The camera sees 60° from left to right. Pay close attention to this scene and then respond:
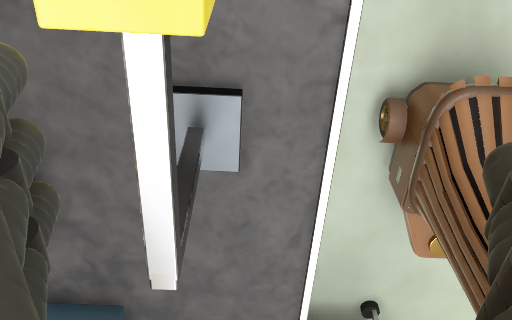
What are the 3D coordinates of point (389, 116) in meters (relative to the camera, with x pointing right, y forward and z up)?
(0.395, 1.317, 0.129)

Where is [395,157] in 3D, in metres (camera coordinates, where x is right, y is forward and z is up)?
(0.447, 1.426, 0.008)

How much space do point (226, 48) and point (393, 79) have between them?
1.04 metres

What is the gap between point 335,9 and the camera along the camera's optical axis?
44.6 cm

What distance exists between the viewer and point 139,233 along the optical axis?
607 mm

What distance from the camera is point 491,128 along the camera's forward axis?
1.11 meters

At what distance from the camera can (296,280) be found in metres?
0.66

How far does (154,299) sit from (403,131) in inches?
36.68

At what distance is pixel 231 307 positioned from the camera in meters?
0.69

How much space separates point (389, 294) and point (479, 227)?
1.02 metres

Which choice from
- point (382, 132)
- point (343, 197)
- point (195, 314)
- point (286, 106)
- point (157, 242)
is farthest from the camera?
point (343, 197)

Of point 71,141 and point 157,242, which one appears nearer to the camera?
point 157,242

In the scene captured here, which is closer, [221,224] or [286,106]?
[286,106]

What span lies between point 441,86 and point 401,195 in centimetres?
34.2

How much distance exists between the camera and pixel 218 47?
46.7 centimetres

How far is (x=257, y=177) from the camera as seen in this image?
0.56 m

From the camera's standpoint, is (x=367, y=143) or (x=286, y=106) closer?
(x=286, y=106)

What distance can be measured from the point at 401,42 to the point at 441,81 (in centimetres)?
19.3

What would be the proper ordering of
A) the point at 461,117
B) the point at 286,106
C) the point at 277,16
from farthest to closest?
the point at 461,117
the point at 286,106
the point at 277,16

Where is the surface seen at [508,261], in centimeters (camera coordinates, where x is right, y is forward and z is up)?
(5.0, 8.8, -2.0)

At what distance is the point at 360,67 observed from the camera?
4.495 feet

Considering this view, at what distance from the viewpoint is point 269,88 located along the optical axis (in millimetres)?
492

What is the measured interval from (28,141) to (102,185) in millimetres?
460
